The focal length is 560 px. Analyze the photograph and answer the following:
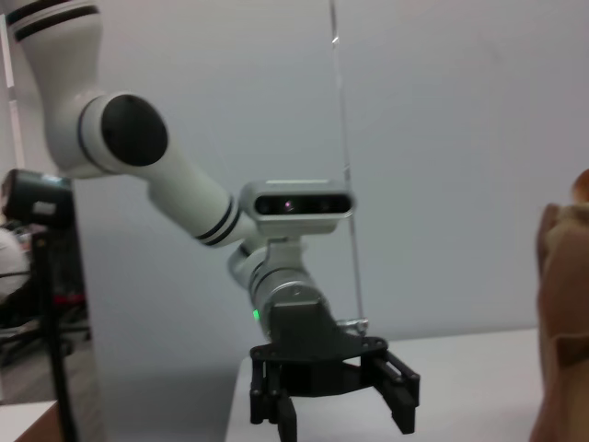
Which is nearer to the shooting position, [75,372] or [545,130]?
[545,130]

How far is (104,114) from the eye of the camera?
0.448 meters

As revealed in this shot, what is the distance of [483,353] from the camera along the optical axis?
0.776m

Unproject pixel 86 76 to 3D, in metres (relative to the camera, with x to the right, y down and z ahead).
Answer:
(-0.179, -0.121, 0.468)

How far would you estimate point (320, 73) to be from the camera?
0.841m

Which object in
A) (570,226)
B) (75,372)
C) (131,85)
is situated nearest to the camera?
(570,226)

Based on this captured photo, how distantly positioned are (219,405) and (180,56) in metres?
0.531

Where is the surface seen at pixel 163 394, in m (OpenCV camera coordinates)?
(-0.210, 0.264, 0.860)

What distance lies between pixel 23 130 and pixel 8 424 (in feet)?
9.579

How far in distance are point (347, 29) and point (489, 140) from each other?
27.2 centimetres

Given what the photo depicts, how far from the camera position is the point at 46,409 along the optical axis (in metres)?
1.039

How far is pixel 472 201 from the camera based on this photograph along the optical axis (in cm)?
86.2

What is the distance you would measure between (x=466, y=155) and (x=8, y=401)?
7.972 feet

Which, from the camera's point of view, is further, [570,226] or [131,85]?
[131,85]

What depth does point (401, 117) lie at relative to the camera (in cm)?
85.0

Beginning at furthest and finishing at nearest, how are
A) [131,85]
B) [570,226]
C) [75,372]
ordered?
[75,372] > [131,85] > [570,226]

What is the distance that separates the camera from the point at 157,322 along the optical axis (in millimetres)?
852

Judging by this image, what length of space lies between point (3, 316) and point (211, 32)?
9.894ft

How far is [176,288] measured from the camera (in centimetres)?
84.8

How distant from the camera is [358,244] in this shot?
866 mm

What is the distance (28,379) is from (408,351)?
2.524 metres

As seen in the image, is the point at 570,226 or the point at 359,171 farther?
the point at 359,171

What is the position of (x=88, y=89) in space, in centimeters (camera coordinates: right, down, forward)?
(-17.8, -11.2, 47.3)
